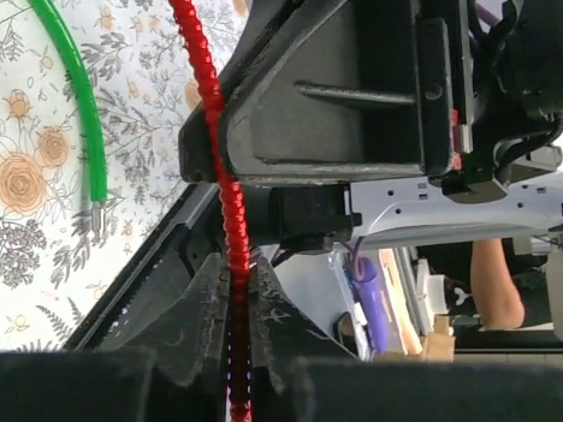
Of the spot at (227, 54) and the spot at (84, 100), the one farther from the camera is the spot at (227, 54).
Between the spot at (255, 94) and the spot at (28, 22), the distance is thirty-one centimetres.
The spot at (28, 22) lies at roughly thirty-six centimetres from the camera.
Of the spot at (291, 60) and the spot at (90, 297), the camera is farther from the spot at (90, 297).
